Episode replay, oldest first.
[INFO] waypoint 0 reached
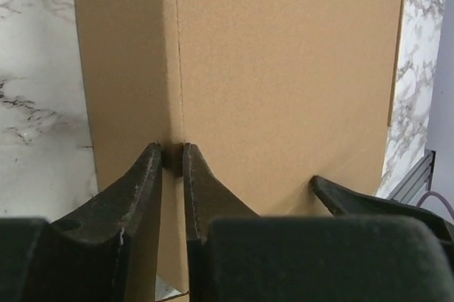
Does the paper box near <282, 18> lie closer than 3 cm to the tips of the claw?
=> No
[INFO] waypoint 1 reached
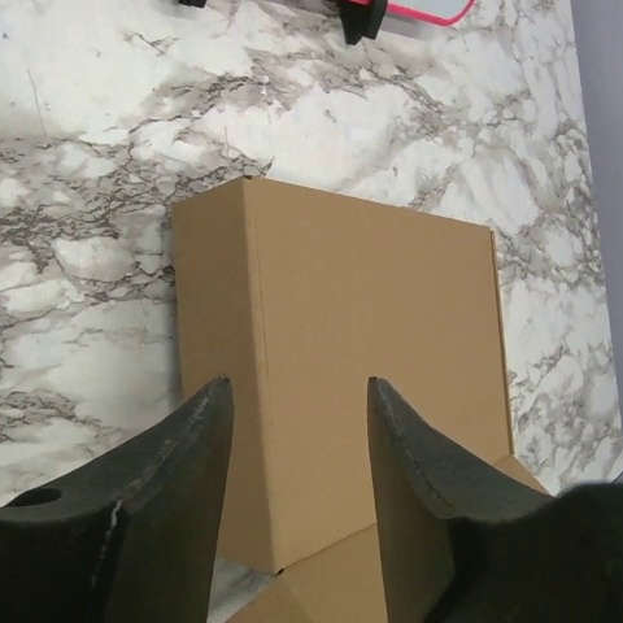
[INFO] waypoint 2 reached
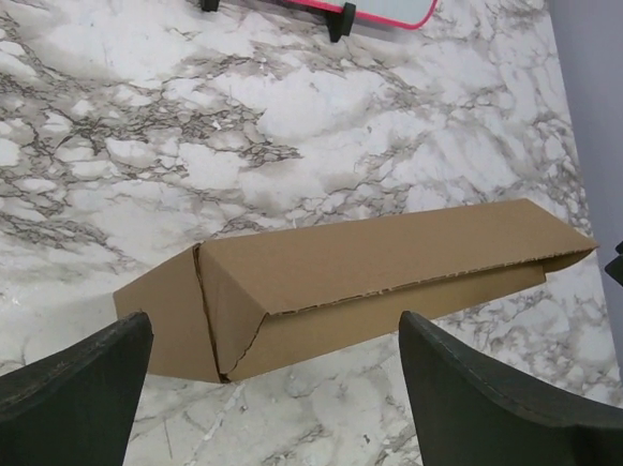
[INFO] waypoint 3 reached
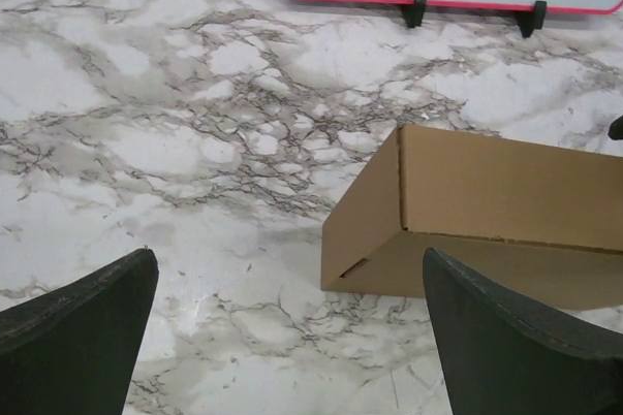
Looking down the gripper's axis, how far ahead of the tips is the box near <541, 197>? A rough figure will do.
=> 7 cm.
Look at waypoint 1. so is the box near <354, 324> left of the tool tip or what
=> No
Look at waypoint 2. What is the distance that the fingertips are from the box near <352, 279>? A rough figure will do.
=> Looks like 6 cm.
